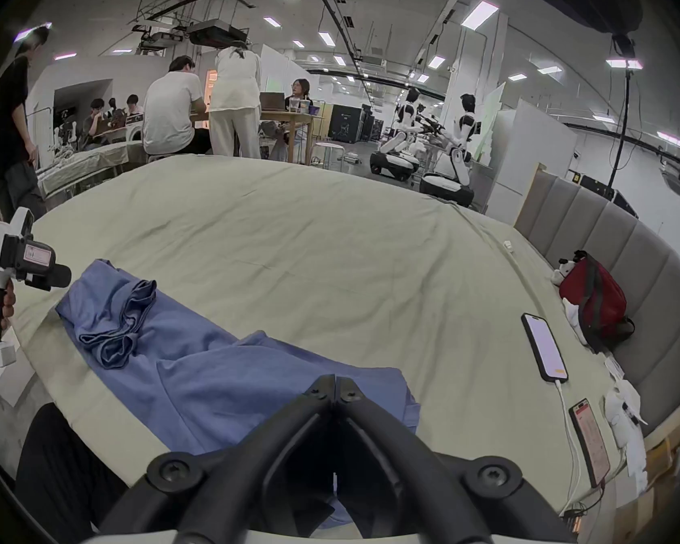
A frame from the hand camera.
Question: Based on this photo, what's the distance between pixel [193, 249] and pixel [472, 98]?
a: 3.204 meters b: 5.397 meters c: 9.094 meters
Answer: a

Question: Would pixel [472, 98] be farther from the viewpoint than pixel [335, 333]?
a: Yes b: No
Answer: a

Question: Tell me if pixel [193, 249] is nearer to the camera than 0.1 meters.
a: Yes b: No
Answer: b

Question: Which is the closer of the two, pixel [486, 359] or pixel [513, 123]?
a: pixel [513, 123] b: pixel [486, 359]
Answer: b

Question: What depth does the camera see pixel [414, 168] at?
a: 3.433 meters b: 2.317 meters
Answer: a

Question: From the camera, how far is pixel [393, 285]?
a: 0.080 meters b: 0.377 meters c: 0.037 meters d: 0.174 meters
Answer: b

Question: Next, the distance between pixel [393, 285] and pixel [513, 123].
a: 1.642 meters b: 6.039 meters c: 3.149 meters d: 11.580 meters
Answer: c

